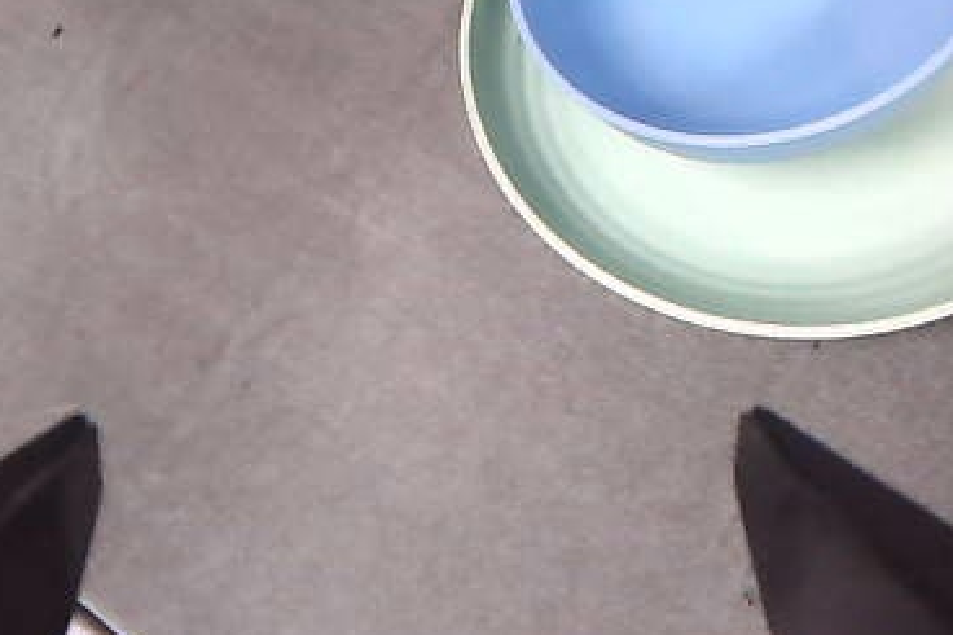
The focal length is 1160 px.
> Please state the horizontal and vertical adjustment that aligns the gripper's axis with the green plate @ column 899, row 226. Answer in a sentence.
It's 5.4 inches to the right and 2.5 inches down in the gripper's frame.
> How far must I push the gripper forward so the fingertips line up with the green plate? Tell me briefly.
About 7.9 inches, forward only.
